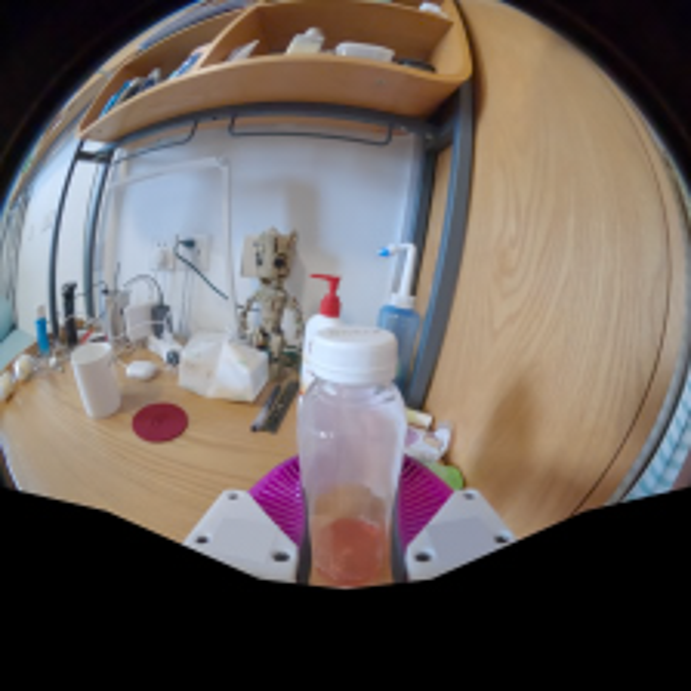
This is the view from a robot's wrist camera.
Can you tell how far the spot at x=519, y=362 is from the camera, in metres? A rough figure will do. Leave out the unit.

0.22

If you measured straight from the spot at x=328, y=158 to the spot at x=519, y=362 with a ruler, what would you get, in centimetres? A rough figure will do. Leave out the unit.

51

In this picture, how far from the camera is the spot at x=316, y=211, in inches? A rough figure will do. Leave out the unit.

20

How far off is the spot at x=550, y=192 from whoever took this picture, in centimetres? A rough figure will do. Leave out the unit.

16

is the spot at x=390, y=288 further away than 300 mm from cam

yep

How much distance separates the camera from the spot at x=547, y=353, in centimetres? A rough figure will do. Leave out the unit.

18

